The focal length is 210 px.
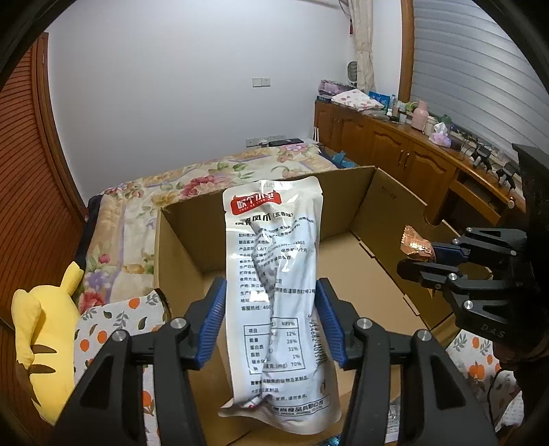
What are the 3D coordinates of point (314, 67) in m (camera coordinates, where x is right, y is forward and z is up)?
(0.404, 1.618, 1.584)

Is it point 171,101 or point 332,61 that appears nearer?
point 171,101

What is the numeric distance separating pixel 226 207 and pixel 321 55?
2262mm

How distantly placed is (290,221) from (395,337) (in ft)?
0.292

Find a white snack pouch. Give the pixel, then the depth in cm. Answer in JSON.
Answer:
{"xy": [275, 274], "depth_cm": 10.8}

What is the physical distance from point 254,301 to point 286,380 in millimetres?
47

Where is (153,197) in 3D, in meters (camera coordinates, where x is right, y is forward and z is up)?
(-0.599, 0.927, 0.154)

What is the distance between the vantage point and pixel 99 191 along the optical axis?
1522mm

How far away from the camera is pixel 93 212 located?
2.269ft

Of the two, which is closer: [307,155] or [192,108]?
[307,155]

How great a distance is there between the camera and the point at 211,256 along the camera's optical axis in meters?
0.274

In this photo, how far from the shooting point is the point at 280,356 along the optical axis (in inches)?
3.24

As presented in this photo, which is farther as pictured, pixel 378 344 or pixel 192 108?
pixel 192 108

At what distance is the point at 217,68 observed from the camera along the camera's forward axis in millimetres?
1346

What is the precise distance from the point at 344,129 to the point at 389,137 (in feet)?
1.724

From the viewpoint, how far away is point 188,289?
0.658 ft

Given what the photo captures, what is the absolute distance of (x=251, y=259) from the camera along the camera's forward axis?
4.87 inches

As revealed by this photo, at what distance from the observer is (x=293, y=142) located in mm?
2015
